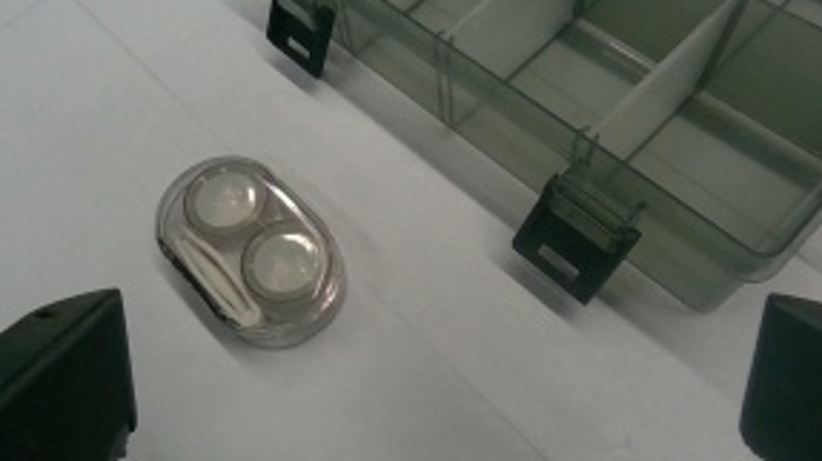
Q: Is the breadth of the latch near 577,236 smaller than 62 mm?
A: yes
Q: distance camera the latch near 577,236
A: 0.163 m
